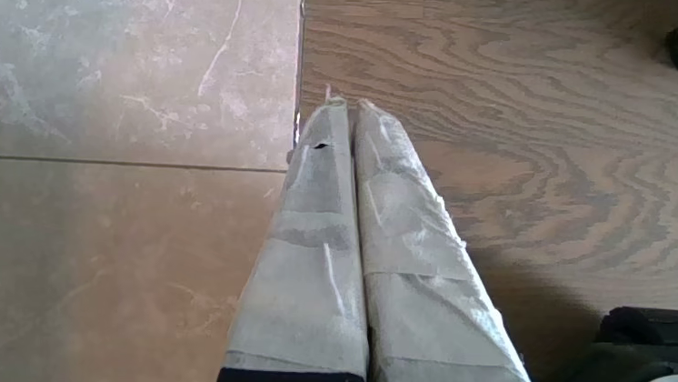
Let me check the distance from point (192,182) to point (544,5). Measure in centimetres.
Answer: Looks like 41.4 centimetres.
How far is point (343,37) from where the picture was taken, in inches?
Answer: It's roughly 24.2 inches from the lens.
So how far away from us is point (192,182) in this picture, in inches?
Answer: It's 23.4 inches away.
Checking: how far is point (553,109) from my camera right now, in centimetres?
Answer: I'd estimate 63.2 centimetres.
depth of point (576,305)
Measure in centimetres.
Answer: I'd say 63.1 centimetres.
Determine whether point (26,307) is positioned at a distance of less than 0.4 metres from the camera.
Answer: No
